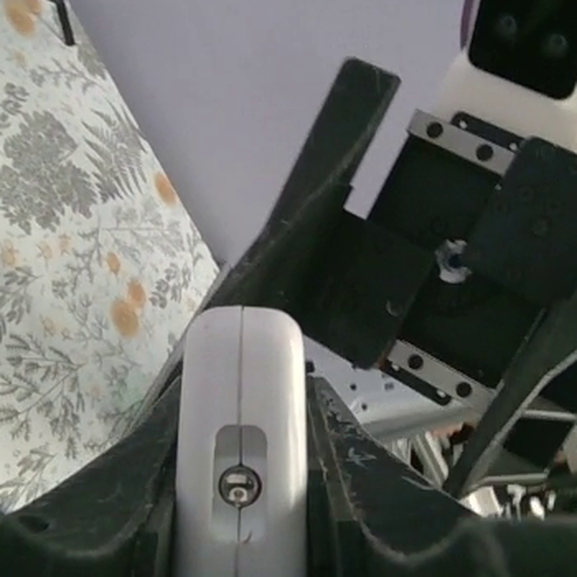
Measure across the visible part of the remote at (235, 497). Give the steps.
Real span ~ 1.5 cm
Opposite edges: (176, 497), (305, 498)
Span in the image = sqrt((305 - 176)**2 + (498 - 497)**2) = 129 px
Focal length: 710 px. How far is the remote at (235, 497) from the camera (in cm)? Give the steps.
Distance = focal length * real span / span in the image = 710 * 1.5 / 129 = 8.3 cm
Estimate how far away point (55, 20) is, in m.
0.726
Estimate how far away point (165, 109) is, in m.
0.831
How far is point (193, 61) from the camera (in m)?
0.799
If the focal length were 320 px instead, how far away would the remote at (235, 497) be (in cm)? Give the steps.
Distance = focal length * real span / span in the image = 320 * 1.5 / 129 = 3.7 cm
